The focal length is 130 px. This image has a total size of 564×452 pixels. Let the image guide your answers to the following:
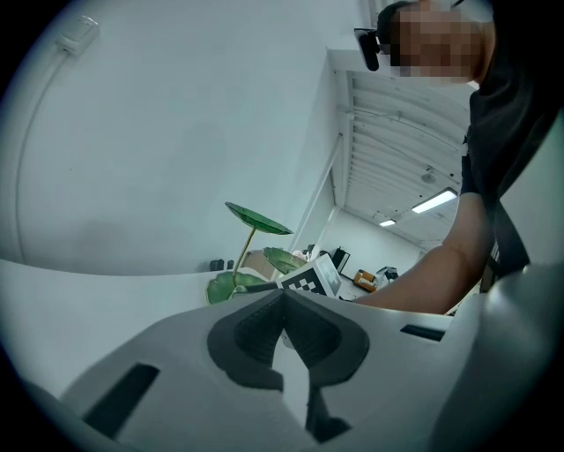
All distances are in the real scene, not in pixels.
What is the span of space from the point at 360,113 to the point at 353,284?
200.92 inches

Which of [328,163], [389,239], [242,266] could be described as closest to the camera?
[242,266]

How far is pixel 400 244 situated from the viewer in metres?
4.119

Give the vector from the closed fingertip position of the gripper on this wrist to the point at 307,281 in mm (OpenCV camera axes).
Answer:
(27, 25, 60)

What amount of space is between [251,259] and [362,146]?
2.342 meters

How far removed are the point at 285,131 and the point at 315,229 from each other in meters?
2.988

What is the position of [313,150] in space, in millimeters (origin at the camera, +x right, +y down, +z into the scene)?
(297, -674, 1133)

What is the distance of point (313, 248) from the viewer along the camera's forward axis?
4.487m

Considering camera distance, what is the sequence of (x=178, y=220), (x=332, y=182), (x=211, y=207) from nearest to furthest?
(x=178, y=220), (x=211, y=207), (x=332, y=182)

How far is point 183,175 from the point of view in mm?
384

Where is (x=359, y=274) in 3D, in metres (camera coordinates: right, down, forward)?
(2.948, 1.937, 4.466)

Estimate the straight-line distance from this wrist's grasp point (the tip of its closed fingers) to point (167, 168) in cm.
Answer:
48.3

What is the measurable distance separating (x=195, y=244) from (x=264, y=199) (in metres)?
0.485

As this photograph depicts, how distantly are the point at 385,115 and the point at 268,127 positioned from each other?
155.6 cm

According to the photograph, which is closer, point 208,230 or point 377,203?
point 208,230

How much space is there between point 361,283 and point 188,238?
538.1cm

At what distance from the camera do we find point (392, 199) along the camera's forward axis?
276.0 cm

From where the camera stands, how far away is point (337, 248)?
495.0 cm

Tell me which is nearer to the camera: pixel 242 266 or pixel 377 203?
pixel 242 266

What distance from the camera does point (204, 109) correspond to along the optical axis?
326 millimetres

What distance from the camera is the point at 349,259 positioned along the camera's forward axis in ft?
15.623

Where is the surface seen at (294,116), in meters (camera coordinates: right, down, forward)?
(0.085, -0.677, 0.710)

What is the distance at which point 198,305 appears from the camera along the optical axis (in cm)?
28.4

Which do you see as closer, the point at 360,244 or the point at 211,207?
the point at 211,207

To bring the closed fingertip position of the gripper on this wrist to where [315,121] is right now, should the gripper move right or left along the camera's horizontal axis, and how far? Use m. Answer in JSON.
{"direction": "right", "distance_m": 0.270}

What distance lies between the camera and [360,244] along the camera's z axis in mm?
4665

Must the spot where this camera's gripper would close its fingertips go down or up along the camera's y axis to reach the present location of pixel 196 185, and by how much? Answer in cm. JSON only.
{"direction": "up", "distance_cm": 19.3}
